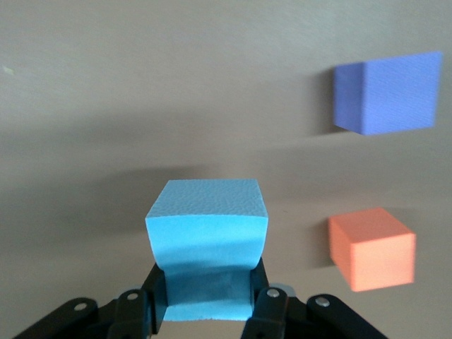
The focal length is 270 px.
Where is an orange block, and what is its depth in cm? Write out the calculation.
Position in the image: (372, 247)
Edges: (330, 256), (416, 241)
Span in the image = √((416 - 330)² + (256 - 241)²) = 87 px
True span ≈ 9.1 cm
Distance from the camera = focal length × true span / span in the image = 270 × 9.1 / 87 = 28.2 cm
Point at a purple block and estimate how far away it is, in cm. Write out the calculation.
Position in the image: (388, 92)
Edges: (383, 58), (393, 131)
Span in the image = √((393 - 383)² + (131 - 58)²) = 74 px
True span ≈ 5.9 cm
Distance from the camera = focal length × true span / span in the image = 270 × 5.9 / 74 = 21.5 cm
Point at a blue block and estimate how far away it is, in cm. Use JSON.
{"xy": [206, 234], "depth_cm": 13.2}
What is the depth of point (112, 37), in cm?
25.3
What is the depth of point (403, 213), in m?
0.327
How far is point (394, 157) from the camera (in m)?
0.304
